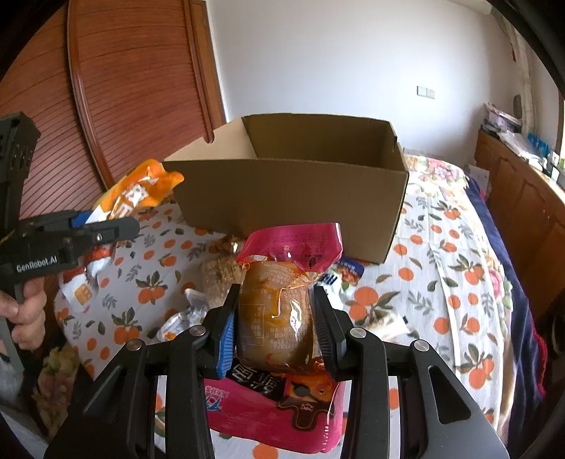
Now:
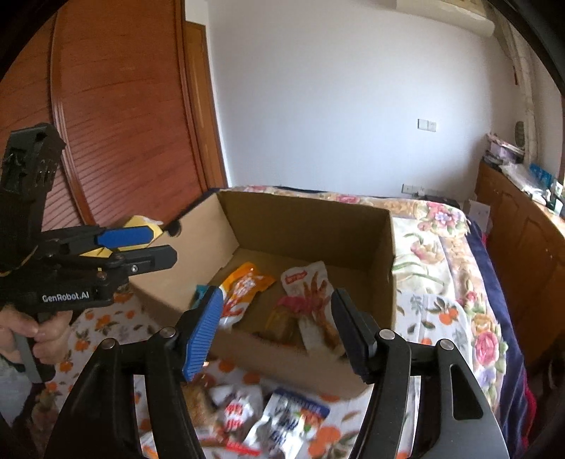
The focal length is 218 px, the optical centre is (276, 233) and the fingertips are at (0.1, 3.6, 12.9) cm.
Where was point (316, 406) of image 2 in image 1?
[350, 264]
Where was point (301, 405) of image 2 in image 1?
[337, 263]
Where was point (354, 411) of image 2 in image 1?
[385, 275]
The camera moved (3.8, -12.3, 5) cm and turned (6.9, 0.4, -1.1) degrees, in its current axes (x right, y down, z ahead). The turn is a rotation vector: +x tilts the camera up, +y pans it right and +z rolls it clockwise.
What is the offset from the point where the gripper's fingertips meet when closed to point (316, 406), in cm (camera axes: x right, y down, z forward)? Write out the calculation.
Same point in image 1: (350, 264)
Lens distortion: too large to triangulate
Depth ~ 17.6 cm
Right of the camera ~ 4.2 cm
Down from the camera ~ 18.5 cm
From the fingertips = (right, down, depth) - fingertips = (4.2, 18.5, 17.6) - (0.1, 3.6, 12.9) = (4.1, 14.9, 4.7) cm
Between the fingers? no
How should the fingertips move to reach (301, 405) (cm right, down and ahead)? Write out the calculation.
Same point in image 1: (337, 263)
Lens distortion: too large to triangulate
Depth ~ 18.0 cm
Right of the camera ~ 2.6 cm
Down from the camera ~ 18.5 cm
From the fingertips = (right, down, depth) - fingertips = (2.6, 18.5, 18.0) - (0.1, 3.6, 12.9) = (2.5, 14.9, 5.1) cm
Between the fingers? no
